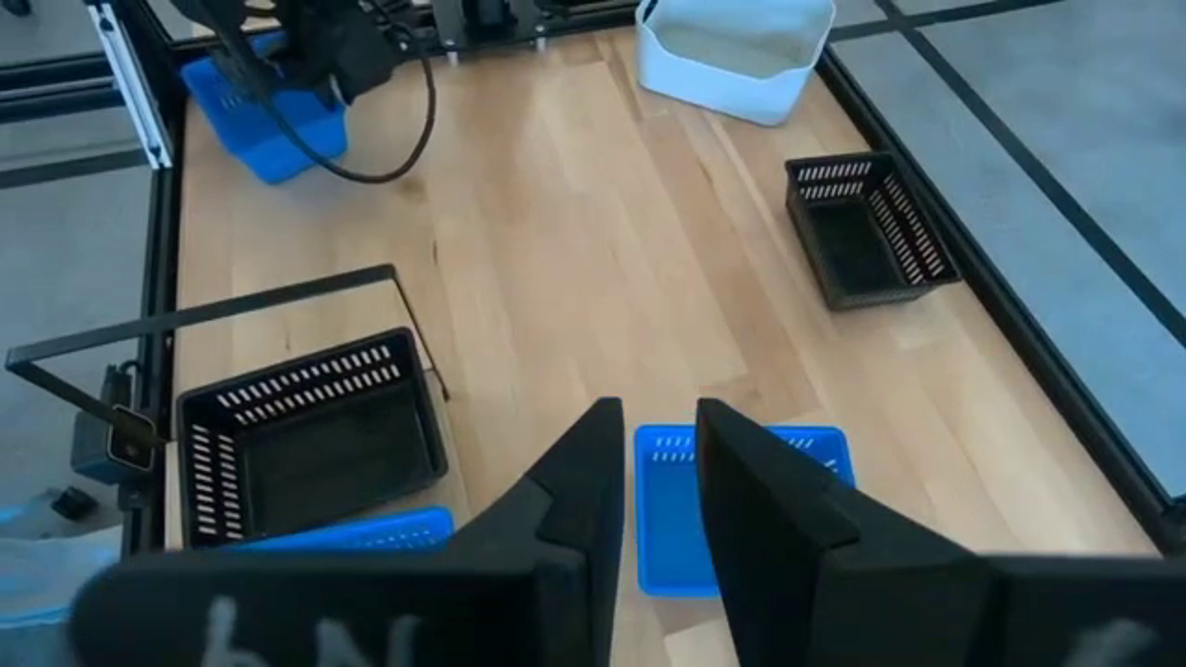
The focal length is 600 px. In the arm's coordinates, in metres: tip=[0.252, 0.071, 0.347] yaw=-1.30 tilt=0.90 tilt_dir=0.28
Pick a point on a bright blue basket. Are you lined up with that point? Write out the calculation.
Bright blue basket: pixel (417, 528)
Where the gripper would land if it went straight down: (609, 624)
Gap right in the picture ~ -0.114 m
Gap up in the picture ~ 0.041 m
Picture right, in the arm's axes = (cos(yaw), sin(yaw)) = (cos(-1.30), sin(-1.30)) = (0.267, -0.964)
Picture up, in the arm's axes = (-sin(yaw), cos(yaw)) = (0.964, 0.267)
Move = gap right * picture right + gap up * picture up = -0.114 * (0.267, -0.964) + 0.041 * (0.964, 0.267) = (0.009, 0.121) m
Target = tip + move = (0.252, 0.071) + (0.009, 0.121) = (0.261, 0.192) m
Length of the move = sqrt(0.009**2 + 0.121**2) = 0.121 m
Lined up (within 0.02 m)? 0.121 >= 0.02, so no
